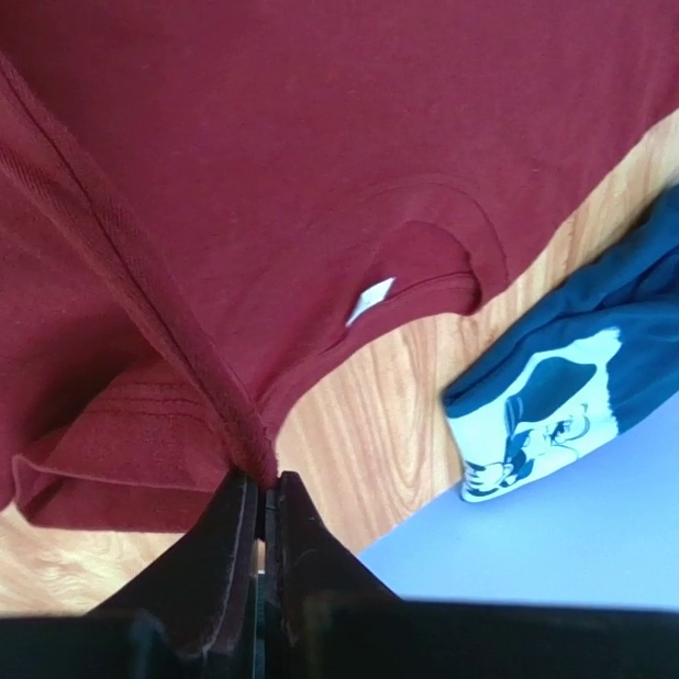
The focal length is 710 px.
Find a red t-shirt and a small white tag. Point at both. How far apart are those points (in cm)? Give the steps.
Red t-shirt: pixel (196, 163), depth ≈ 26.3 cm
Small white tag: pixel (377, 292), depth ≈ 35.2 cm
Offset in the image plane ≈ 9.0 cm
Depth offset = 35.2 - 26.3 = 8.9 cm
Total distance = √(offset in the image plane² + depth offset²) = √(9.0² + 8.9²) = 12.7 cm
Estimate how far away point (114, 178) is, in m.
0.250
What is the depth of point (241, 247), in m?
0.298
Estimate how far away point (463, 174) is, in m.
0.343
